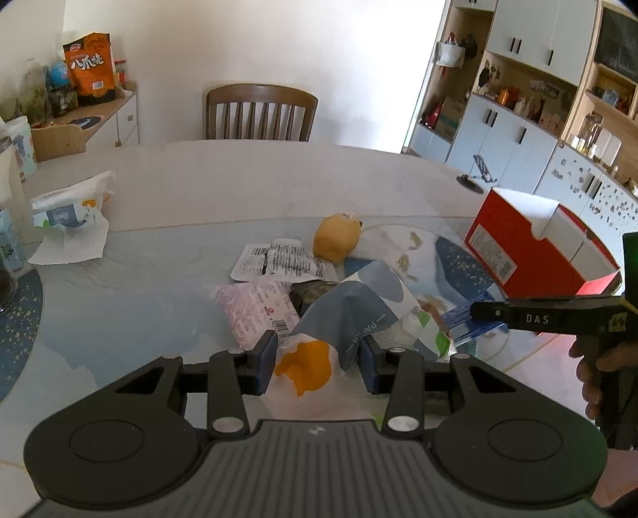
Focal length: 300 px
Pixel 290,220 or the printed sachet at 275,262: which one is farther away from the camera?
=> Probably pixel 290,220.
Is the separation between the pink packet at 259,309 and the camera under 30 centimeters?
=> Yes.
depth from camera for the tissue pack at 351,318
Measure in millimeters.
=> Somewhere near 140 millimeters.
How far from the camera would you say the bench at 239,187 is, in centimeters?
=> It's 45 centimeters away.
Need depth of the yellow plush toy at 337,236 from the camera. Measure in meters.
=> Around 0.33 meters.
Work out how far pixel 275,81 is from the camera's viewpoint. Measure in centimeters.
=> Its depth is about 106 centimeters.
